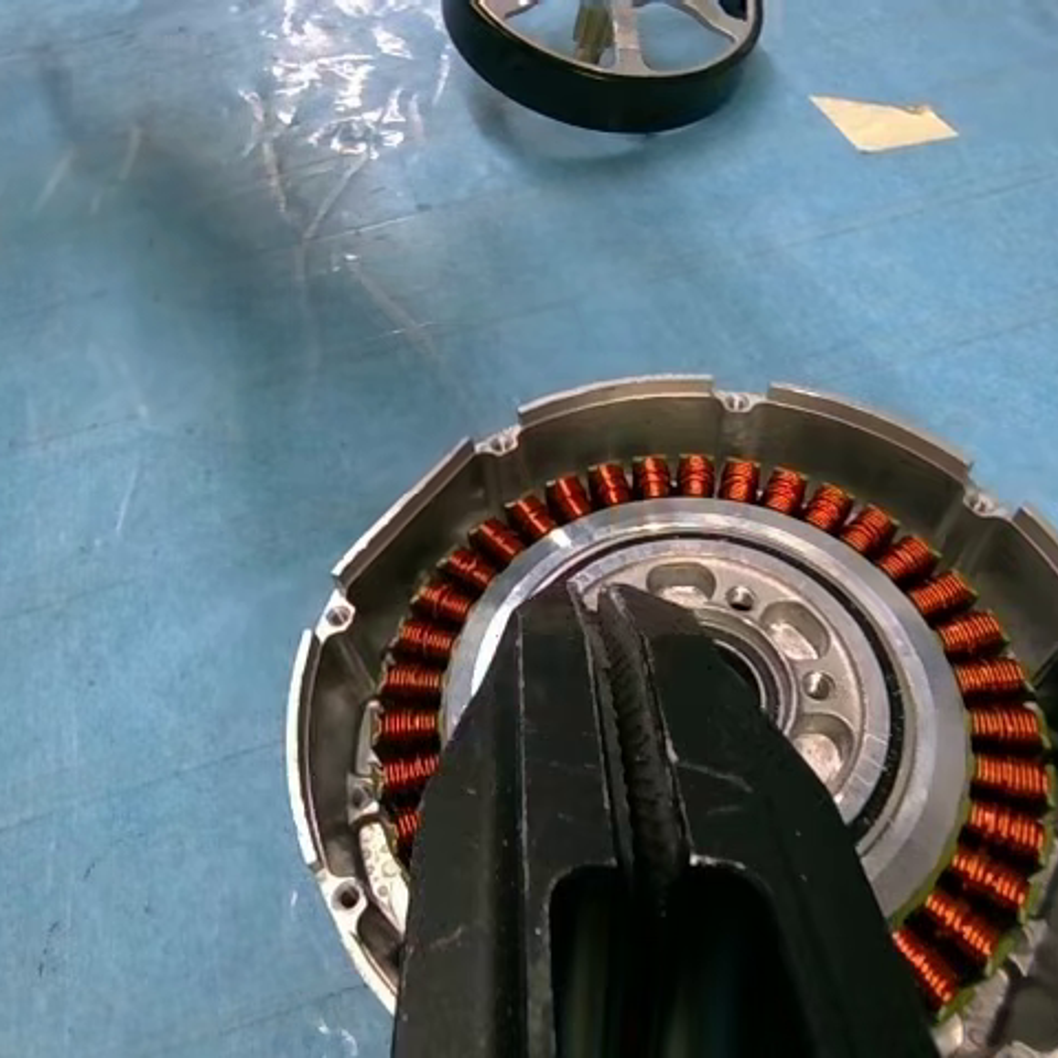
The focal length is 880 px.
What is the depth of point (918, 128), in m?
0.220
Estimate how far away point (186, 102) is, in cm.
26.0
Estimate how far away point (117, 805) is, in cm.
13.5
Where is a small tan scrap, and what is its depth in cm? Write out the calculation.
Position in the image: (882, 122)
Edges: (831, 122), (956, 136)
Apparent size = √((956 - 831)² + (136 - 122)²) = 126 px
Physical size ≈ 3.0 cm
Depth = focal length × physical size / apparent size = 880 × 3.0 / 126 = 21.0 cm
